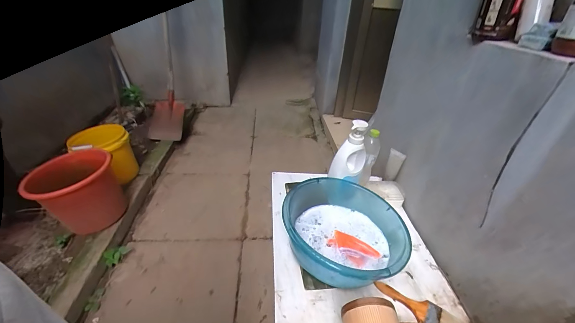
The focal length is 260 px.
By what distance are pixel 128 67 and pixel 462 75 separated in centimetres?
215.7

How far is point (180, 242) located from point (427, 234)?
997 millimetres

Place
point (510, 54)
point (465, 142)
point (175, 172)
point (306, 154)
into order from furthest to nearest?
point (306, 154)
point (175, 172)
point (465, 142)
point (510, 54)

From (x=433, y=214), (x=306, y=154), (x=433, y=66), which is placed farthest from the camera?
(x=306, y=154)

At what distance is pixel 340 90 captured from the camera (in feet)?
8.29

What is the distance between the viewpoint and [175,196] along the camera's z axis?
1.42 meters

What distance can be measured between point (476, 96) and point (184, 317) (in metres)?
1.10

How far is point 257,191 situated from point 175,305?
0.71m

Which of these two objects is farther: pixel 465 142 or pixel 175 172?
pixel 175 172

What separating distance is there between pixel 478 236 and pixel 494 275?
82 millimetres

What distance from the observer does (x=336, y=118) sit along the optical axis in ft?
7.04

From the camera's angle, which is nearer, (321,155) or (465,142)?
(465,142)

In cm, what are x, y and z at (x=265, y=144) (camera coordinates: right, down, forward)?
(-14.9, -11.3, 173.2)

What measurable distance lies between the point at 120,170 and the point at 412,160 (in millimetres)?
1326

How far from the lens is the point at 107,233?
109.7 centimetres

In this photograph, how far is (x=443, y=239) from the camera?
70.8cm

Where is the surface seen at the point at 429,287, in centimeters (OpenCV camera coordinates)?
(35.7, 31.8, 65.6)

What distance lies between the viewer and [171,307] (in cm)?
93.4

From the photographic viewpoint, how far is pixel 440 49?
0.79 metres

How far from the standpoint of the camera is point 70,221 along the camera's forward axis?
103.5 centimetres

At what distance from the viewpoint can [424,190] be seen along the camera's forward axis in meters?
0.79

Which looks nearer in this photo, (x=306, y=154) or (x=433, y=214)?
(x=433, y=214)

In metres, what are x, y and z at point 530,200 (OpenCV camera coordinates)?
(0.444, 0.072, 0.476)
